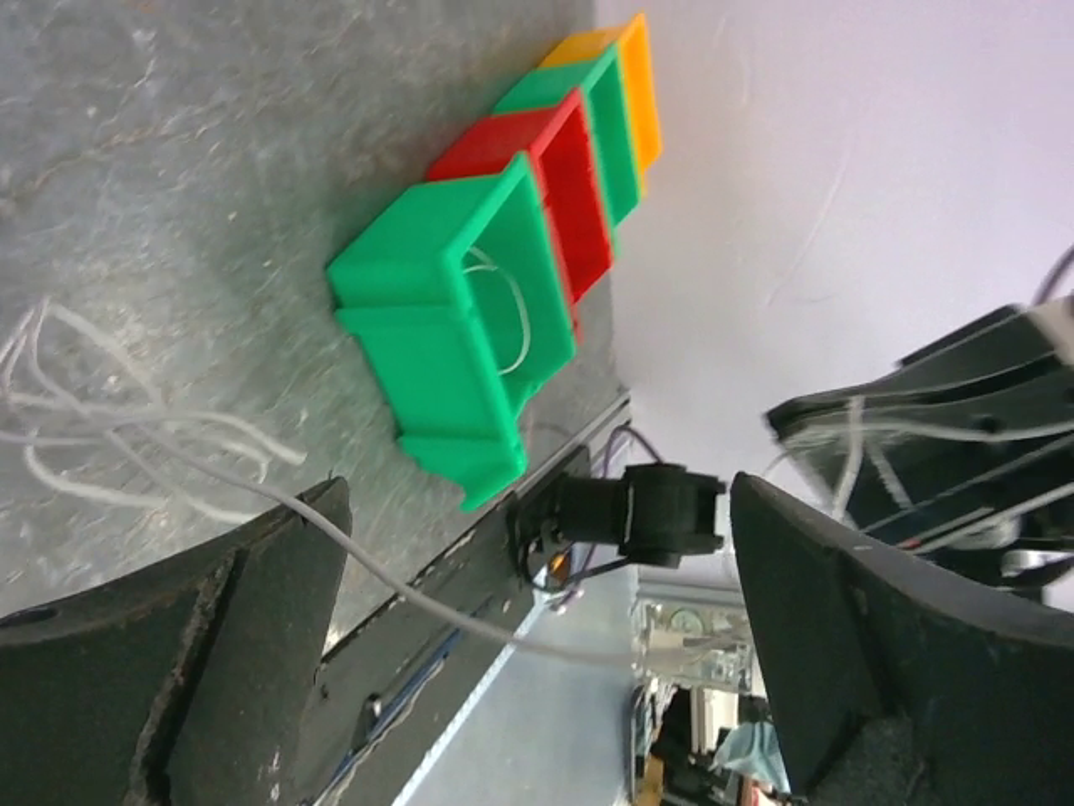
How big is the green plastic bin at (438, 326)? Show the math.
True size ≈ 18.2 cm
Edges: (417, 185), (506, 486)
Size in the image = √((506 − 417)² + (486 − 185)²) = 314 px
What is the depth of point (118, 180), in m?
0.23
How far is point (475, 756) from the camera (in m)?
0.49
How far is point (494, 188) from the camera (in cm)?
33.9
